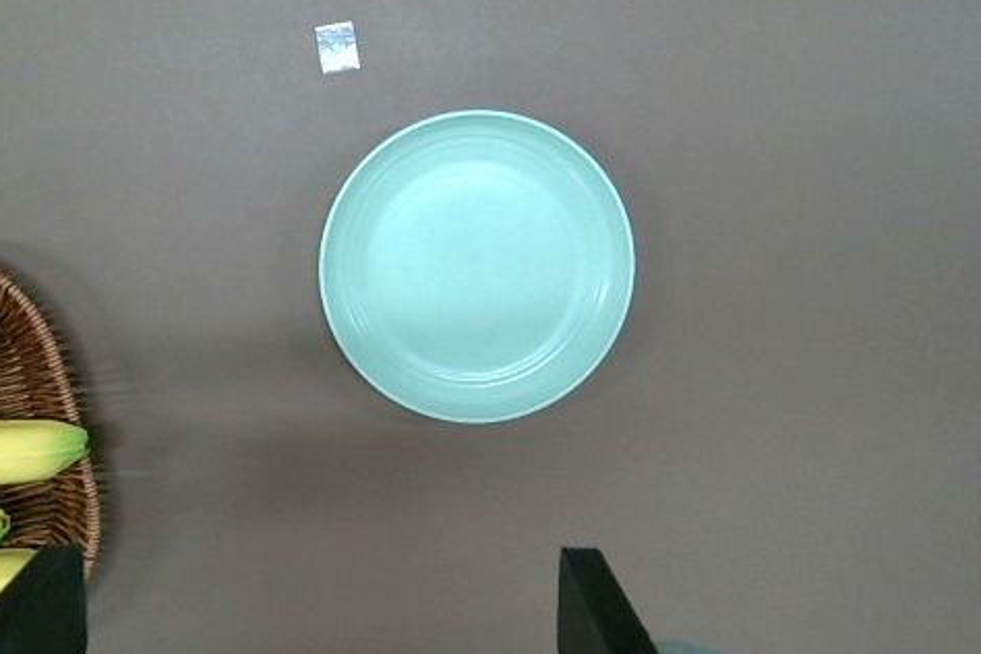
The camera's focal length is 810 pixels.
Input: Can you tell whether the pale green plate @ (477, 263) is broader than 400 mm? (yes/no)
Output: No
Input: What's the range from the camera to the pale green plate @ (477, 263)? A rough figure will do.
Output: 52 cm
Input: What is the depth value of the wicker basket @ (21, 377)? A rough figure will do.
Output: 51 cm
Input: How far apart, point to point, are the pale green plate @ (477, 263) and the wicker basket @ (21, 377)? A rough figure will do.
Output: 30 cm
